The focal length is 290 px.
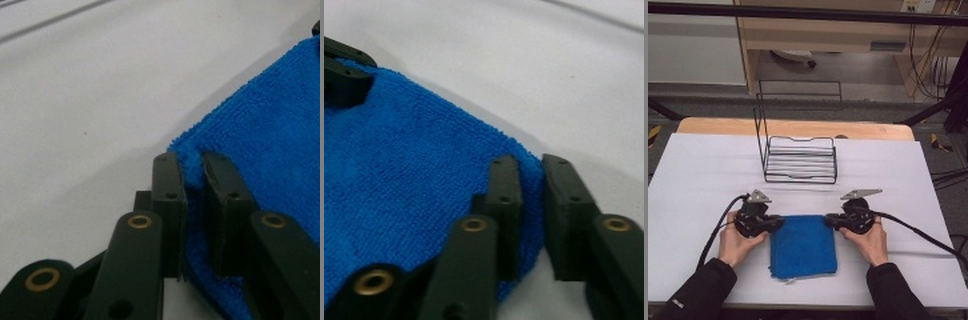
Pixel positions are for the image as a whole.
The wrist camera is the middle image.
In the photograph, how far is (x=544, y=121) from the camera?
128mm

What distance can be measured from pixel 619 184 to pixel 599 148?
17mm

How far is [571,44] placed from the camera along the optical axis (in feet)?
0.471

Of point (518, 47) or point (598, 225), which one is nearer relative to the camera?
point (598, 225)

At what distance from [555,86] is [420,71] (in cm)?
8.3

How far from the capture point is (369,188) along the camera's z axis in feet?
0.369

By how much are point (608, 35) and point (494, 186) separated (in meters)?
0.108

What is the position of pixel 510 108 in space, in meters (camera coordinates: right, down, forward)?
(0.013, -0.025, 0.138)

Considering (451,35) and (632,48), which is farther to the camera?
(451,35)

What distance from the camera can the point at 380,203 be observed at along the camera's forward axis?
4.14 inches

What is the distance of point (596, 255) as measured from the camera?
6.1cm

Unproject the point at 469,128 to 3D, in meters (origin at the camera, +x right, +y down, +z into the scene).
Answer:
(-0.005, -0.012, 0.112)

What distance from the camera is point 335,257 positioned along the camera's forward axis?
97mm

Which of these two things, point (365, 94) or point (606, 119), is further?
point (365, 94)

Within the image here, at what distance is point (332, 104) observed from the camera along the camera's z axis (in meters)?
0.157

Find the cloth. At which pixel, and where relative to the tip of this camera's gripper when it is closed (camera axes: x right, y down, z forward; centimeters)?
(367,200), offset (-5.9, 0.8, -0.3)

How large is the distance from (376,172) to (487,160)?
0.047 meters

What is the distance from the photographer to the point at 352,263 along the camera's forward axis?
3.72 inches
